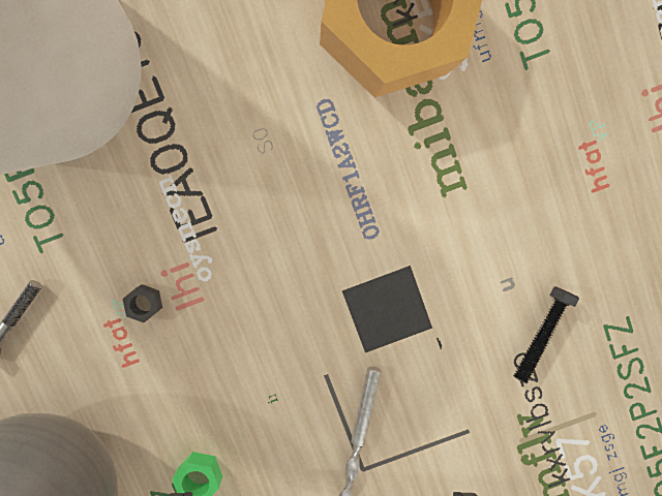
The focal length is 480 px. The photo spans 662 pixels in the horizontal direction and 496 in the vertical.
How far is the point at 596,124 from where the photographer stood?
0.15m

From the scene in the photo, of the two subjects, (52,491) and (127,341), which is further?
(127,341)

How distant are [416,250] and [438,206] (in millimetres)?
15

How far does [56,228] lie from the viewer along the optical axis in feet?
0.48

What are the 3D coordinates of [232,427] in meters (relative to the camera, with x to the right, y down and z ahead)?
(-0.032, 0.058, 0.155)

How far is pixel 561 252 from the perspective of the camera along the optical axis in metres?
0.15

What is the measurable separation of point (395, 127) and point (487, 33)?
3.8cm

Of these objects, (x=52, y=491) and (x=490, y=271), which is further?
(x=490, y=271)

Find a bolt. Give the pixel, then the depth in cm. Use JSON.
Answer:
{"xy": [544, 333], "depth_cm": 15.0}

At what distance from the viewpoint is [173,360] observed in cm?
15.2

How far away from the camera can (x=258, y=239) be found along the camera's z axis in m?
0.15

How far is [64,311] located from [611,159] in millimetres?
175

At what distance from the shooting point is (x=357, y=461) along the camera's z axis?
156mm

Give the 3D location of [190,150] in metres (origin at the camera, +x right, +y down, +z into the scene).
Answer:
(-0.042, -0.029, 0.144)

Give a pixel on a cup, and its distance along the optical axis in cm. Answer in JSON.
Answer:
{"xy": [2, 86], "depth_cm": 7.0}

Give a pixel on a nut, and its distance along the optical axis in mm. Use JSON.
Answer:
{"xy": [202, 465], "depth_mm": 149}

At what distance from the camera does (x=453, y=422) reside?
0.16m

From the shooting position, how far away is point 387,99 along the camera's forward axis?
145mm

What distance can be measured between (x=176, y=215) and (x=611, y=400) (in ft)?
0.50
